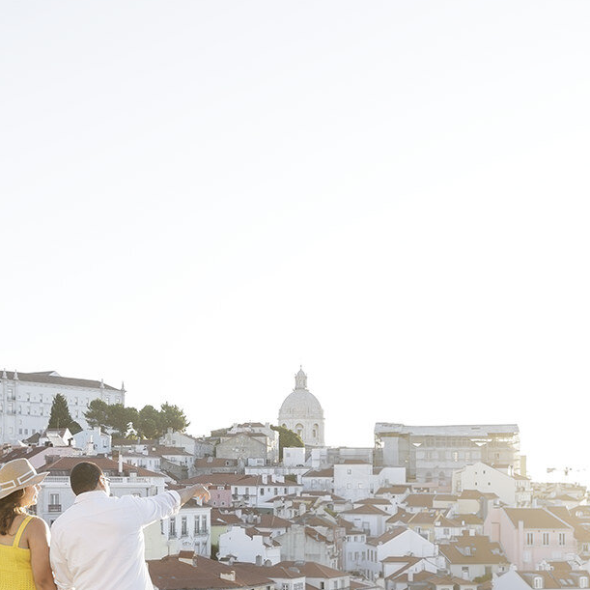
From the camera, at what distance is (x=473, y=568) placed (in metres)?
77.4

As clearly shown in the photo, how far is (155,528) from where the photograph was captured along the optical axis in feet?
220

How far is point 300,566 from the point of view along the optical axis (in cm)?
7268

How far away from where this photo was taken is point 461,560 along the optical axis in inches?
3037

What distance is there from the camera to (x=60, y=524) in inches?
279

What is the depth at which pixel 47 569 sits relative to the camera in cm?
705
